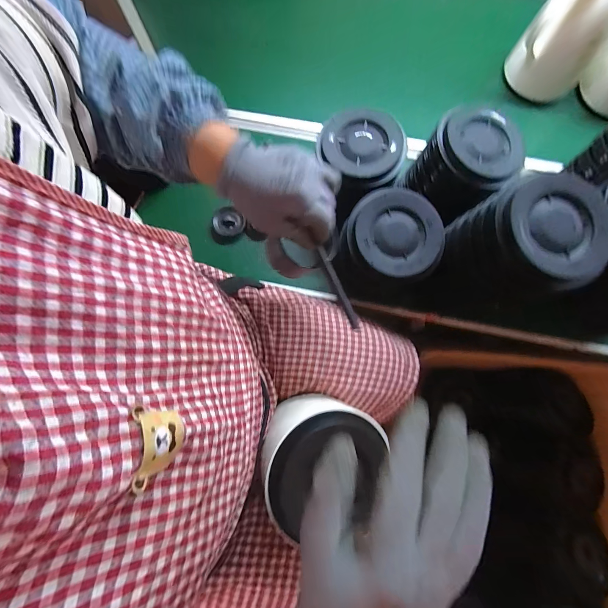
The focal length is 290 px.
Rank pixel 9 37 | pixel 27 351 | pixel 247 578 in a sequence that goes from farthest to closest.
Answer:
1. pixel 247 578
2. pixel 9 37
3. pixel 27 351

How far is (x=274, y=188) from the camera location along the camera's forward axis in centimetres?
26.4

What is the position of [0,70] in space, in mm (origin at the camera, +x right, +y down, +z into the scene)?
(-192, -147, 182)

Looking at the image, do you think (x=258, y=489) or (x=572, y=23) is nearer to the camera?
(x=258, y=489)

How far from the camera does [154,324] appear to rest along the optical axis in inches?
8.01

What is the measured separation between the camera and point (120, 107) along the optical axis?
238mm

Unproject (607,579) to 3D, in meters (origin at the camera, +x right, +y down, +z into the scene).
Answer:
(0.535, 0.486, 0.508)

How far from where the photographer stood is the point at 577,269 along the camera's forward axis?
0.31 metres

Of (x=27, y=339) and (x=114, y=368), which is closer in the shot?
(x=27, y=339)

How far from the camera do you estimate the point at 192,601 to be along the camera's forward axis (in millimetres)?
198

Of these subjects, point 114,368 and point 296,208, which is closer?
point 114,368

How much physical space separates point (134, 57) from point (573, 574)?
1004 mm

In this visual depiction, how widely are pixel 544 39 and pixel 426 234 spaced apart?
44.6cm

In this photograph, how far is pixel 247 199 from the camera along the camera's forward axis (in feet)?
0.90

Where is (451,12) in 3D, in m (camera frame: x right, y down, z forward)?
(0.323, -0.638, 0.630)

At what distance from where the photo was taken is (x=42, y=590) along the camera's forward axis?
13.5 centimetres

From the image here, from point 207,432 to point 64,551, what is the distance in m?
0.09

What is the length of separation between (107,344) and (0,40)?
21.0 centimetres

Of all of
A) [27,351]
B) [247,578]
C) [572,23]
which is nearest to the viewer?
[27,351]

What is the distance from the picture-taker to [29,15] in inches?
8.21

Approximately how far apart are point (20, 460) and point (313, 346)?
30.1 centimetres

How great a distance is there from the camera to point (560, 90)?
575mm
